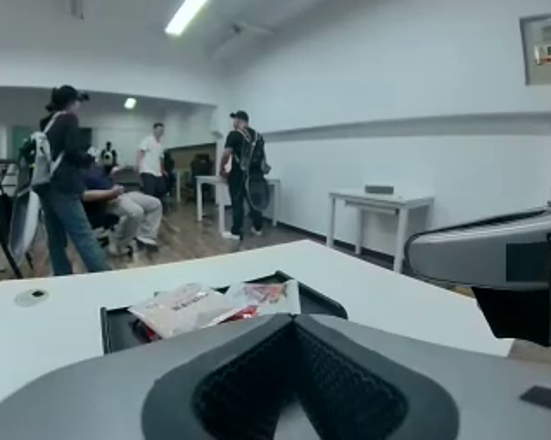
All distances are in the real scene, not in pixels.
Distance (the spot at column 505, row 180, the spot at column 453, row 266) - 7.3 feet
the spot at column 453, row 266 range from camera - 0.4 feet
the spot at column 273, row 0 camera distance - 8.9 feet
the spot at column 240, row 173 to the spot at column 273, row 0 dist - 7.7 feet
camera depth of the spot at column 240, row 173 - 10.1 feet
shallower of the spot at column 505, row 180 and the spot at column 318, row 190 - The spot at column 505, row 180
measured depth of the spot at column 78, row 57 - 9.8 feet
